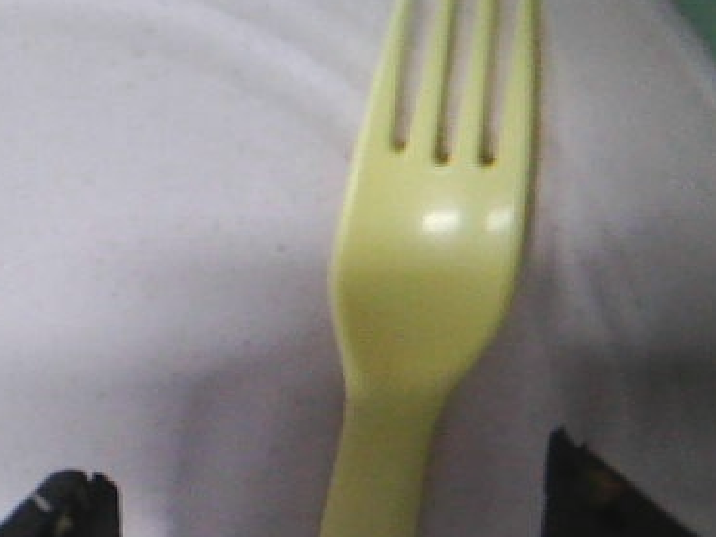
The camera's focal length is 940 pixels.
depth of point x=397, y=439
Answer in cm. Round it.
~13 cm
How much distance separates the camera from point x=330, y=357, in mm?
~135 mm
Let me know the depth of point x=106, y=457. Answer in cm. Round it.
~14 cm
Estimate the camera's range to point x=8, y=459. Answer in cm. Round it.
~14 cm
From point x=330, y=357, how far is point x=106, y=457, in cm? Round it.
~4 cm
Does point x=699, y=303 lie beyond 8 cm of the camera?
yes
